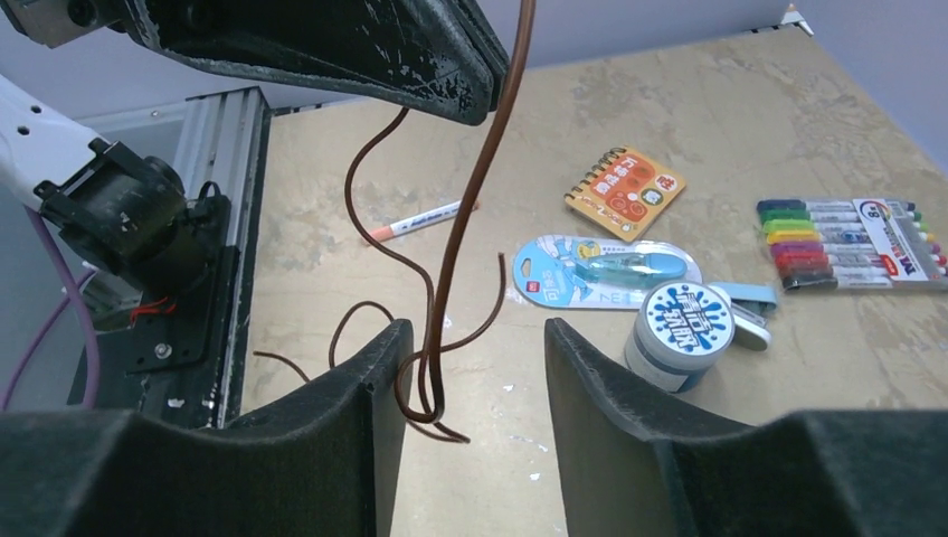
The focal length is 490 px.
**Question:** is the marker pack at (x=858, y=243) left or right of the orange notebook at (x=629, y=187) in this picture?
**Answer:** right

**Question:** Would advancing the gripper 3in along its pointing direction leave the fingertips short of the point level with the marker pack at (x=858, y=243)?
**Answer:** yes

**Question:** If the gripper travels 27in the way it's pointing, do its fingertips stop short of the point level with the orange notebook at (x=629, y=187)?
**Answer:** no

